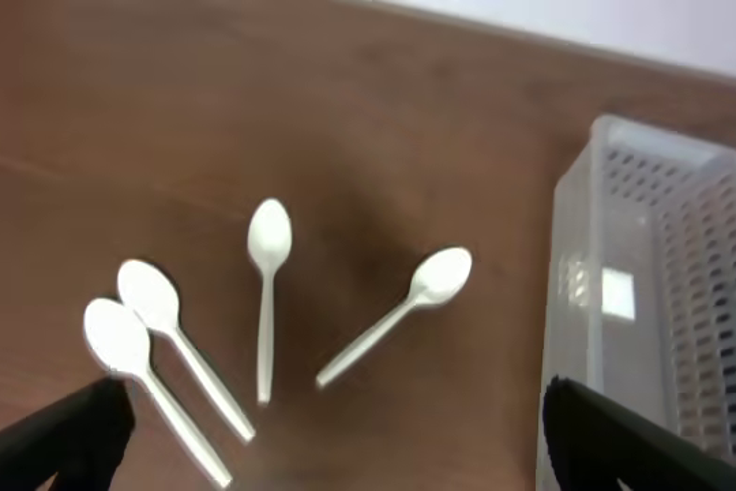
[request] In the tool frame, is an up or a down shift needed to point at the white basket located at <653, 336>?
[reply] Down.
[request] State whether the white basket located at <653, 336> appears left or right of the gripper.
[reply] Right.
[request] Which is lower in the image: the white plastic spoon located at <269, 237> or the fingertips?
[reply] The fingertips.
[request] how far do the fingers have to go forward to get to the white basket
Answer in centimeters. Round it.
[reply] Roughly 24cm.
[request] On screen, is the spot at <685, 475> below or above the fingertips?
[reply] Below.
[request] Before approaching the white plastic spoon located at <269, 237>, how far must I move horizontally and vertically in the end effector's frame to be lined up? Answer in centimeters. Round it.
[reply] Left 5cm, down 9cm.
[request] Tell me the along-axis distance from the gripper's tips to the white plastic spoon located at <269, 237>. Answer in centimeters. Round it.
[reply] Roughly 28cm.
